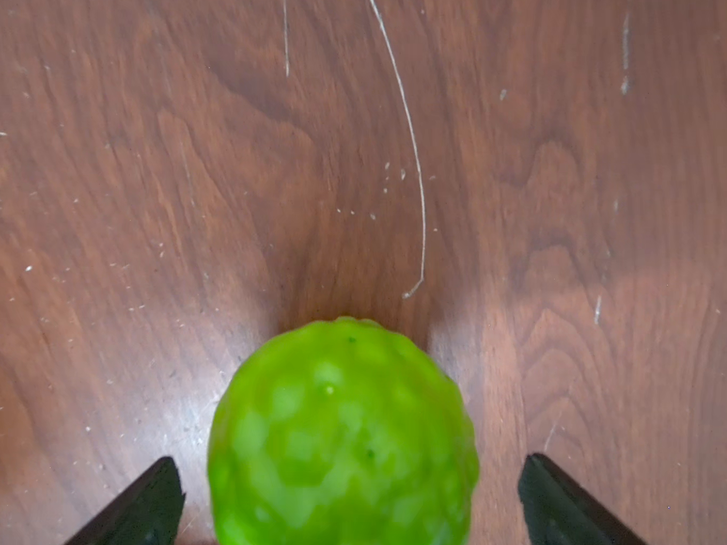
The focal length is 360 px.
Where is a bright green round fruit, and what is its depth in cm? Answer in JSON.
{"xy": [344, 457], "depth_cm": 8.0}
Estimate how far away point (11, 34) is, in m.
0.107
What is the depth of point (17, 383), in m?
0.136
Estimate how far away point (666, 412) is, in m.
0.144
